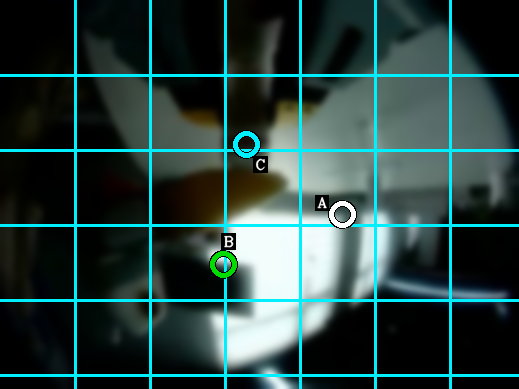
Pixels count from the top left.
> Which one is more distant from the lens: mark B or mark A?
mark A
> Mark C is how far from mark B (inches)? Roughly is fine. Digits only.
37
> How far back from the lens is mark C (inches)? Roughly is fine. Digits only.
4
